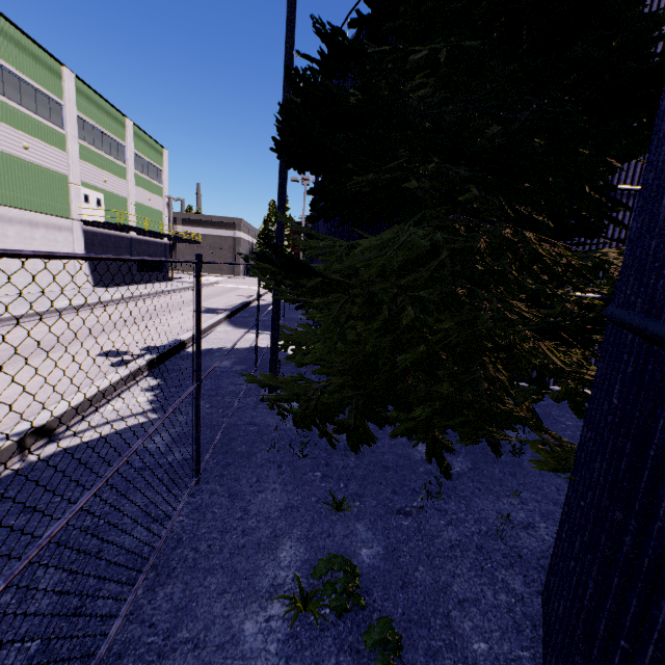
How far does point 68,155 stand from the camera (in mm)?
23562

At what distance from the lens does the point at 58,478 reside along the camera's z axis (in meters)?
4.79

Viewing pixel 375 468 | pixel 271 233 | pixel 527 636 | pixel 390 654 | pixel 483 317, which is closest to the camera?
pixel 390 654

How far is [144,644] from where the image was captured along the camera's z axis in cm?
271

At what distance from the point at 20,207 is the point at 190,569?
85.5ft

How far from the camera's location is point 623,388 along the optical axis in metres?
2.10

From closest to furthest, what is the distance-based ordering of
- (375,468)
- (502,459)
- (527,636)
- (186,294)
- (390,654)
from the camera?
(390,654) → (527,636) → (375,468) → (502,459) → (186,294)

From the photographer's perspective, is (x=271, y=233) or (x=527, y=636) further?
(x=271, y=233)

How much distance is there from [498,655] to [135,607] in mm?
3210

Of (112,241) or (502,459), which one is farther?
(112,241)

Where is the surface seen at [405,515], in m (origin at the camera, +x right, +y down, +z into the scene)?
(0.97, 2.43, 4.41)

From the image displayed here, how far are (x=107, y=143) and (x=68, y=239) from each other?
33.1 ft

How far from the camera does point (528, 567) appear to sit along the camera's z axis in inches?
148

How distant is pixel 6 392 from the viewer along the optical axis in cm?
731

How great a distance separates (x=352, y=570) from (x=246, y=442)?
10.1ft

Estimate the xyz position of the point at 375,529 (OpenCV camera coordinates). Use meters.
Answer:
(0.54, 2.45, 4.13)

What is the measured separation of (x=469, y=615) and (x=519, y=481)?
9.26ft

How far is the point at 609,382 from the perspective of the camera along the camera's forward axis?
8.07 ft

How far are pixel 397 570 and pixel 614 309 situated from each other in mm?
3303

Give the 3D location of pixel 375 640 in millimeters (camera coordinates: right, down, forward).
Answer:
(351, 2510, 2709)

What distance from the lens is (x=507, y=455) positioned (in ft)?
20.2

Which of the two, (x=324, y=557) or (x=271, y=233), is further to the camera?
(x=271, y=233)

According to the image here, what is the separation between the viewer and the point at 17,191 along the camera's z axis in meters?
19.8
